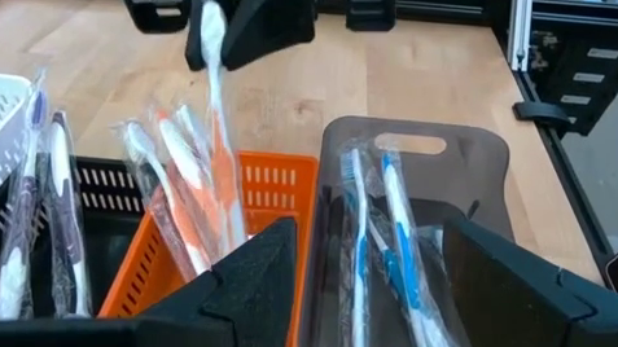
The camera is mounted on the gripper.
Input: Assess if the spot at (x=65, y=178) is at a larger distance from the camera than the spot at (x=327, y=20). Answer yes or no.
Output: No.
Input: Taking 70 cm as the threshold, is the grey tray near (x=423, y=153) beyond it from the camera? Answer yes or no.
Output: No.
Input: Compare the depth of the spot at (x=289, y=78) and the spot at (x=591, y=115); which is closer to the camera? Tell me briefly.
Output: The spot at (x=289, y=78) is closer.
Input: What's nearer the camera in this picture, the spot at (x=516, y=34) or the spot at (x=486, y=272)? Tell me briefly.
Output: The spot at (x=486, y=272) sits closer.
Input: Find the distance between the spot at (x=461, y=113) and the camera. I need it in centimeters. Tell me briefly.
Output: 45.4 cm.
